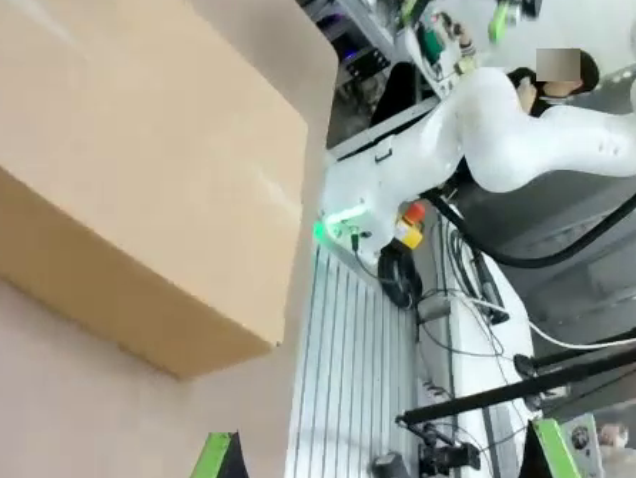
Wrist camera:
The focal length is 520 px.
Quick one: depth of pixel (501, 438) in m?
Approximately 0.97 metres.

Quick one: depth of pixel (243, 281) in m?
Approximately 0.34 metres.

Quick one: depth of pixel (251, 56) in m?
Approximately 0.67 metres.

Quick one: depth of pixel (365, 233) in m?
Approximately 0.95 metres.

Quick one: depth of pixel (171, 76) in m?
Approximately 0.36 metres.

